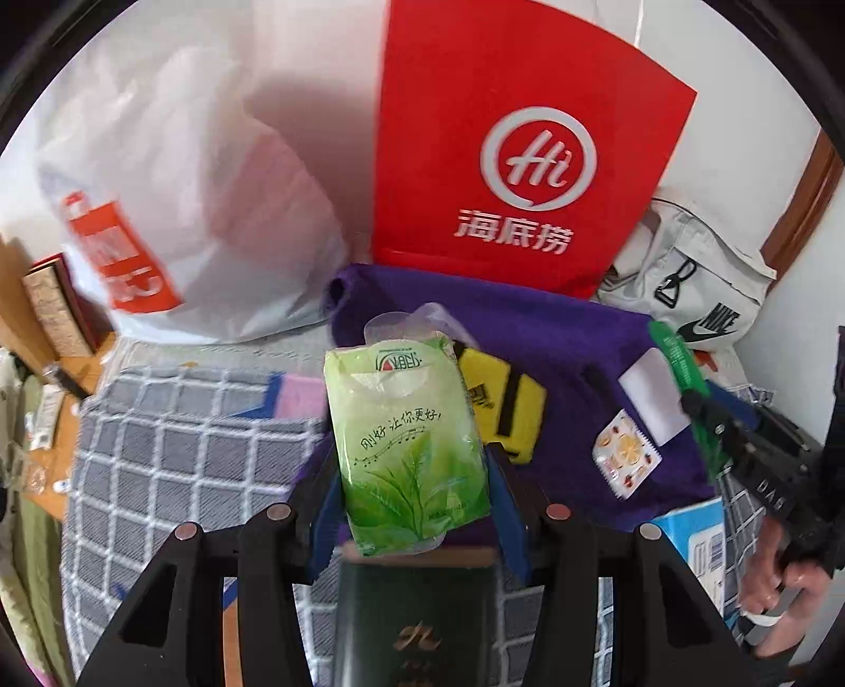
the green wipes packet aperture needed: 4.7 centimeters.
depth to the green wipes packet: 10.4 centimeters.
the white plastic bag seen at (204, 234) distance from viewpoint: 12.9 centimeters.
